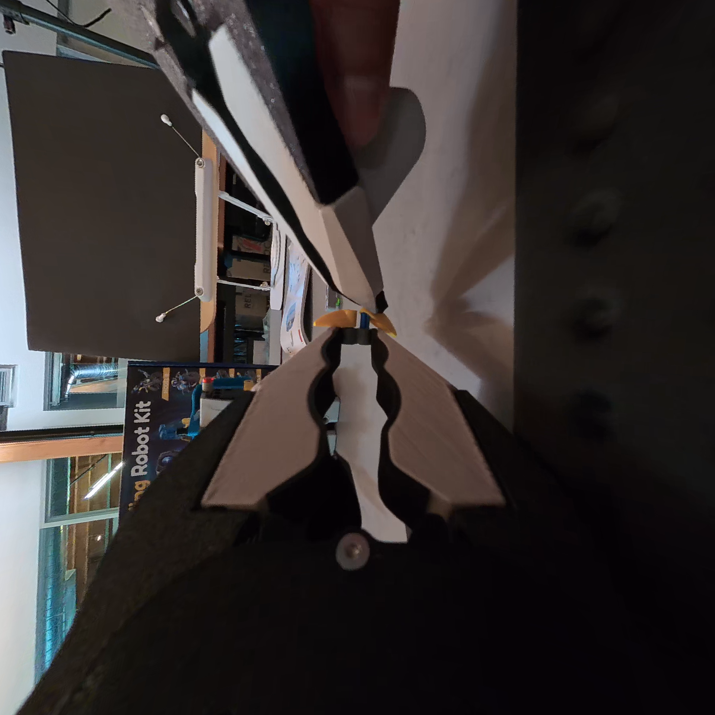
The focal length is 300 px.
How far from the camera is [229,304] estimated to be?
174.5 centimetres

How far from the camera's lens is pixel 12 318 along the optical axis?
2.91 m

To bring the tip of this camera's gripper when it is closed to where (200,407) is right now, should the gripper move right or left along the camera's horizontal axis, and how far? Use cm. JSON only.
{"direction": "left", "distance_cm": 12.3}

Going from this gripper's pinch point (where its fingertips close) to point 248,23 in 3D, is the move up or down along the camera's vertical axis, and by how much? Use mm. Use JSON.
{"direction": "up", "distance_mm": 48}

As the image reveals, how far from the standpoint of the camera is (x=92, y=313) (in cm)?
49.5

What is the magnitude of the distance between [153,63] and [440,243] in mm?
849

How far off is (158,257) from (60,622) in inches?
208.84

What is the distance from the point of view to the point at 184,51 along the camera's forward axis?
90 millimetres

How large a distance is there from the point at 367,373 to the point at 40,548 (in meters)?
4.66

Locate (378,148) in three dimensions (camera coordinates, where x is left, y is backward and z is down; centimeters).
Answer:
(-0.7, -10.1, -7.1)

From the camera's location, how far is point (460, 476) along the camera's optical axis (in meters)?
0.07

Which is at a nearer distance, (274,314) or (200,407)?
(200,407)

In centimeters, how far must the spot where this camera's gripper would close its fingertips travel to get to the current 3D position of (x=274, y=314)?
54.5

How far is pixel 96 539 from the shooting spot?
3918 mm

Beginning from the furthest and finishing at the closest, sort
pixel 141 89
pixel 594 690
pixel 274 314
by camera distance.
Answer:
1. pixel 274 314
2. pixel 141 89
3. pixel 594 690

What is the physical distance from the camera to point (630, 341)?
2.38 inches

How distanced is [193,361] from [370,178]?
1.658 ft

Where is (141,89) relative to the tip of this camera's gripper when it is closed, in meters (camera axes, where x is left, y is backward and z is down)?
(0.321, -0.293, -0.385)

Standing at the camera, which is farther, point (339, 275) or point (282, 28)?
point (339, 275)

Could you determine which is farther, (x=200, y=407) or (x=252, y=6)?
(x=200, y=407)

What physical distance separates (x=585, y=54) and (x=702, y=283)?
0.06 meters

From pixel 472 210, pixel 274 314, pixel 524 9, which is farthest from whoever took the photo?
pixel 274 314

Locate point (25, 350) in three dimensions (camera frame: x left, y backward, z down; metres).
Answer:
(3.271, -2.958, -0.072)

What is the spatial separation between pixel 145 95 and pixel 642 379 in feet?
2.19

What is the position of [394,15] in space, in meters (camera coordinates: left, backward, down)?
(-0.010, -0.078, -0.089)

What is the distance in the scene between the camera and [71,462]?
3.84 meters

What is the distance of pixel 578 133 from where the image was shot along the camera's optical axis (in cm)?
7.1
